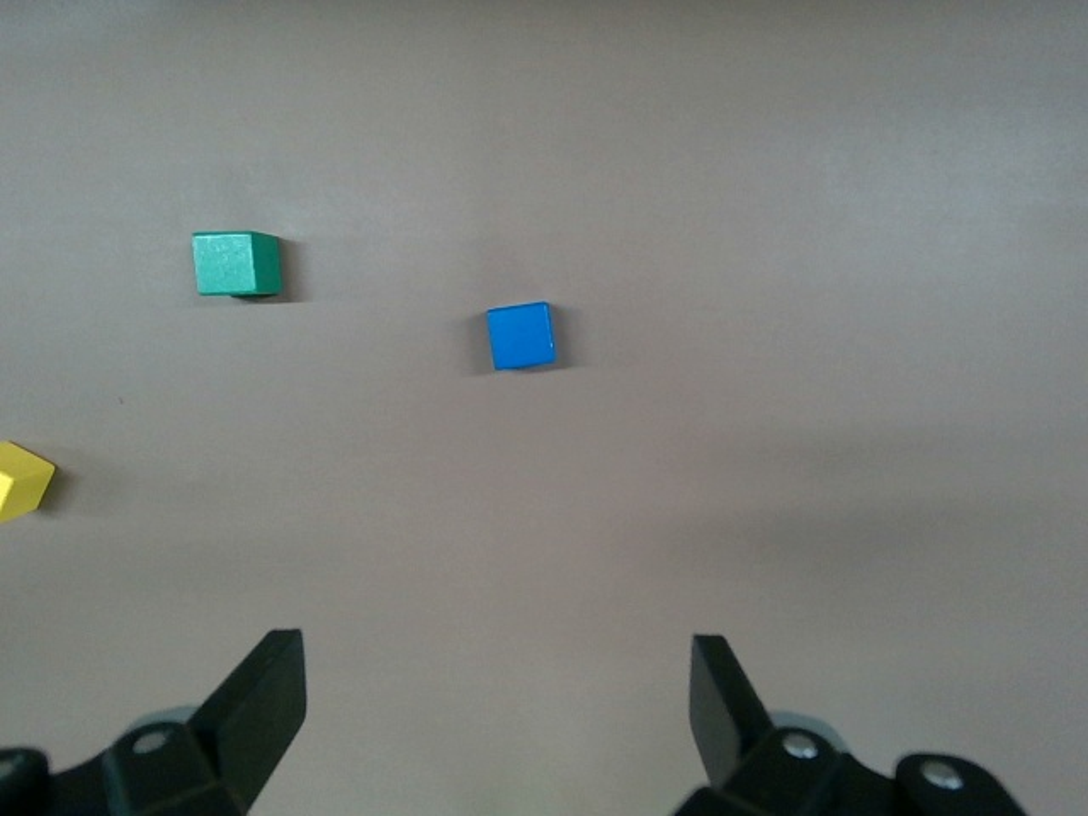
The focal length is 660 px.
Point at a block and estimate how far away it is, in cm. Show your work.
Location: (235, 264)
Opposite edges: (237, 232), (237, 296)
Apparent size = 296 - 232 = 64 px
Real size ≈ 5.1 cm
Depth = focal length * real size / apparent size = 660 * 5.1 / 64 = 52.6 cm
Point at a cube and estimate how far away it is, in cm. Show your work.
Location: (24, 471)
Opposite edges: (27, 451), (27, 512)
Apparent size = 512 - 451 = 61 px
Real size ≈ 5.5 cm
Depth = focal length * real size / apparent size = 660 * 5.5 / 61 = 59.5 cm
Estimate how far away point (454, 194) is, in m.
0.561
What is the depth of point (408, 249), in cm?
56.9
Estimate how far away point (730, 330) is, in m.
0.576
